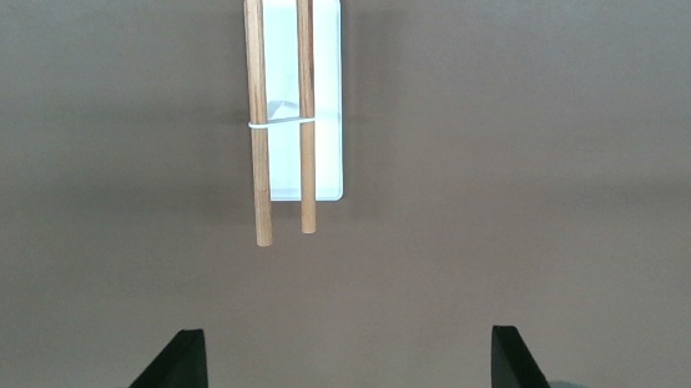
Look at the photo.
Query: Along the approach direction, how far is the rack at [329, 74] past the fingertips (cm)?
Result: 40.7
Query: Quick one: lateral offset from the jaws to the rack at [329, 74] (cm)? Positive means left.
Result: 5.0
